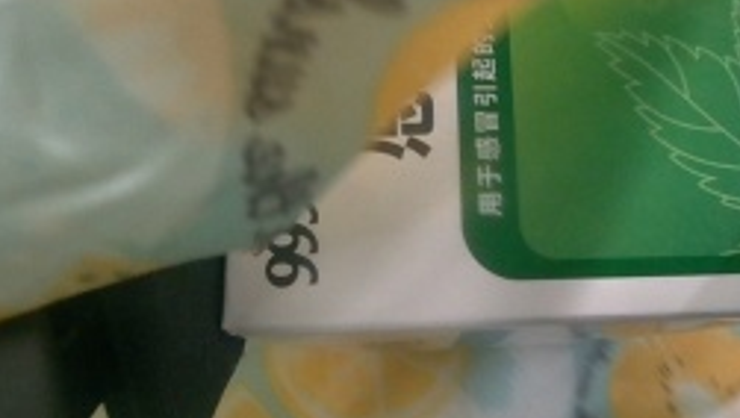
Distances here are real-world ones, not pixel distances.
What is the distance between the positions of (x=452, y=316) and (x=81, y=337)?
0.04 m

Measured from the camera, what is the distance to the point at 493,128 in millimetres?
74

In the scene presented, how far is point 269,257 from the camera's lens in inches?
2.87

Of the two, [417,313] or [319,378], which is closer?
[417,313]

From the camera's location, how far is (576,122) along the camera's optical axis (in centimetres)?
7.3

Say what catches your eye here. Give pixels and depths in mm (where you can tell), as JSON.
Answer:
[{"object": "lemon-print bag", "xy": [69, 63]}, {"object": "green-and-white box", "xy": [585, 151], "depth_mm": 72}]

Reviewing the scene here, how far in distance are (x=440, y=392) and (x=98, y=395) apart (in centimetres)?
9.6

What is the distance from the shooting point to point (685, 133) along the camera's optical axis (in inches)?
2.82

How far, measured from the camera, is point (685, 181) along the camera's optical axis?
0.07m

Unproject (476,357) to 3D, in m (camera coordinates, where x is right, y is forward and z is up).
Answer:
(0.027, 0.157, -0.037)

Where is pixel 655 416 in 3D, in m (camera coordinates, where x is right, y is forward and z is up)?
(0.072, 0.150, -0.052)

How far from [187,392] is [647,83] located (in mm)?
65

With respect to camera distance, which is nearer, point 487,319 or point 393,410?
point 487,319

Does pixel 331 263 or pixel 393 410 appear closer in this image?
pixel 331 263

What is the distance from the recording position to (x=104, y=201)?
6.6 centimetres

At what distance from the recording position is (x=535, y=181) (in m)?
0.07

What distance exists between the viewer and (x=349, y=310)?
0.228ft

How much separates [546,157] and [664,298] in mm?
21
